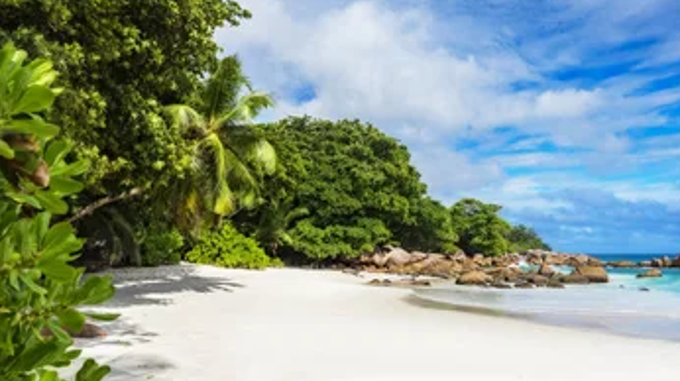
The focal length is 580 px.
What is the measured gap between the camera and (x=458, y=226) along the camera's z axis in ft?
138

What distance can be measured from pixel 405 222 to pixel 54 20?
28118mm

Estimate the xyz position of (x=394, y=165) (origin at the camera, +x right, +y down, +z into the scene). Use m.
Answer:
(3.29, -1.46, 34.10)

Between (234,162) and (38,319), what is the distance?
607 inches

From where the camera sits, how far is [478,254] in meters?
42.0

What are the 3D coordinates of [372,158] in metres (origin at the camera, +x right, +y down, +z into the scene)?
(1.99, -1.90, 33.73)

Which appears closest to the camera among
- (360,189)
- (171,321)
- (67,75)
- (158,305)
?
(67,75)

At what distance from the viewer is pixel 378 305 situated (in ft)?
46.7

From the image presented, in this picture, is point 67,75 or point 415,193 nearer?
point 67,75

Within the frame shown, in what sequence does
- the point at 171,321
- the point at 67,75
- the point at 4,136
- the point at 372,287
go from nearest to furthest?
1. the point at 4,136
2. the point at 67,75
3. the point at 171,321
4. the point at 372,287

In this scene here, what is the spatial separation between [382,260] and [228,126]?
49.3 ft

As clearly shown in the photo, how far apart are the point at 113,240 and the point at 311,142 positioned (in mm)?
18476

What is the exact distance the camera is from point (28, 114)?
135 cm

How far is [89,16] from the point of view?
8.26 metres

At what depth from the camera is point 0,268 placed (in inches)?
51.0

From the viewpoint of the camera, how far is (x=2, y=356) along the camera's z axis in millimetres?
1401

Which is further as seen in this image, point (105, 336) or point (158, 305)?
point (158, 305)

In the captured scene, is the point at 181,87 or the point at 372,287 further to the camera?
the point at 372,287

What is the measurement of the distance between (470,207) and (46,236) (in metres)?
43.4

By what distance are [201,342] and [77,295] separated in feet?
22.2

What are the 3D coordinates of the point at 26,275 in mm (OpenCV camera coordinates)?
(-691, 189, 1379)

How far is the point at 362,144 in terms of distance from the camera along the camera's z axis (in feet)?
113

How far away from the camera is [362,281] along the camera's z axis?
22691 mm
